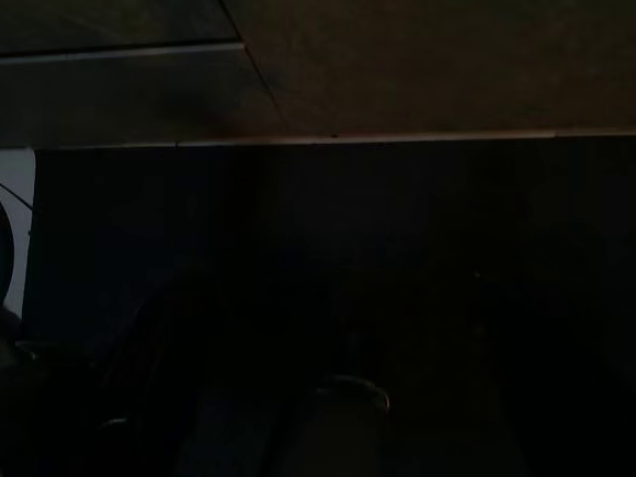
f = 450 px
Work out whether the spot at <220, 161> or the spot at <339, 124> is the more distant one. The spot at <220, 161> is the more distant one.
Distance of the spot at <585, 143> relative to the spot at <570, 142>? My estimate is 0.7 in.
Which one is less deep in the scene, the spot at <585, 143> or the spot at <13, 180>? The spot at <585, 143>, it seems.
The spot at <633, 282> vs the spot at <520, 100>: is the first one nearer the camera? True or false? False
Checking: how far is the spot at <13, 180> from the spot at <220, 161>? Straight line: 15.0 in.
